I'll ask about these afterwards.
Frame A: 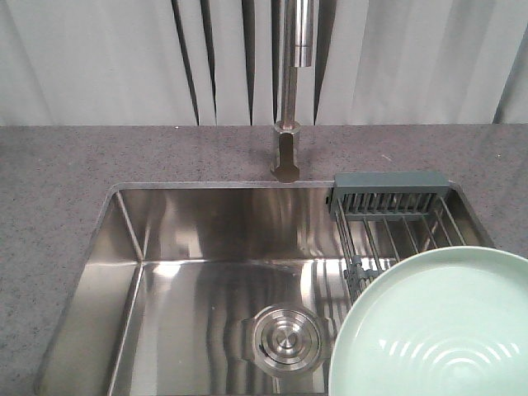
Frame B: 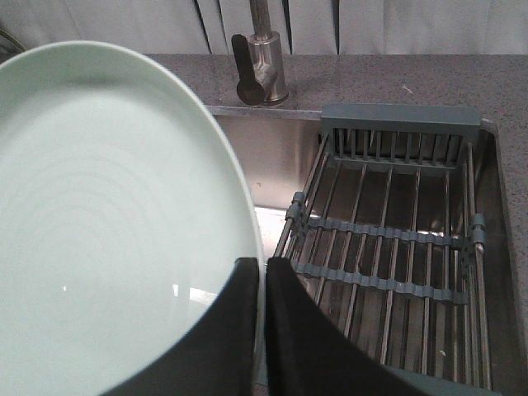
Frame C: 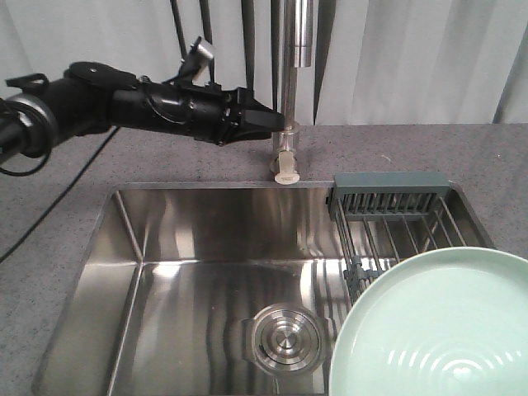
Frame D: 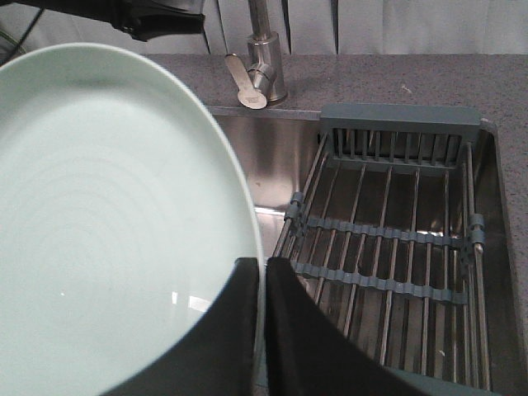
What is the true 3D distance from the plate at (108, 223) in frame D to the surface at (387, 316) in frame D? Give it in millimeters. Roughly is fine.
Approximately 321 millimeters
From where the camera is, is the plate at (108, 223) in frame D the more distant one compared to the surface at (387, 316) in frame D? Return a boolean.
False
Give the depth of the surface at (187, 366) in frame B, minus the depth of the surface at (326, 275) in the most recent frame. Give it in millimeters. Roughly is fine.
-381 millimeters
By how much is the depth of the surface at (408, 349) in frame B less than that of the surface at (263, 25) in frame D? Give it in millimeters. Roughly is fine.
160 millimeters
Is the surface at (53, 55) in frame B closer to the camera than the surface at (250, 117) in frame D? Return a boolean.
True
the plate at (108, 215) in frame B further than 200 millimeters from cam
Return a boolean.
False
